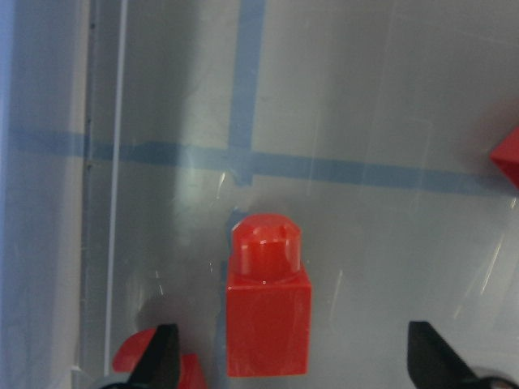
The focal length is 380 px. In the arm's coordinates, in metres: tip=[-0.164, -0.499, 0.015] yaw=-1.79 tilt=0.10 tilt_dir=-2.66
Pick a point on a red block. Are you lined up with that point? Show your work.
Red block: at (268, 325)
Going straight down, the gripper lands at: (290, 330)
Gap right in the picture: about -0.011 m
Gap up in the picture: about 0.017 m
Picture right, in the arm's axes = (cos(yaw), sin(yaw)) = (cos(-1.79), sin(-1.79)) = (-0.217, -0.976)
Picture up, in the arm's axes = (-sin(yaw), cos(yaw)) = (0.976, -0.217)
Move = gap right * picture right + gap up * picture up = -0.011 * (-0.217, -0.976) + 0.017 * (0.976, -0.217) = (0.019, 0.007) m
New position = tip + move = (-0.164, -0.499) + (0.019, 0.007) = (-0.145, -0.492) m
Length of the move = sqrt(0.019^2 + 0.007^2) = 0.02025 m
Lined up (within 0.02 m)? 0.02025 >= 0.02, so no
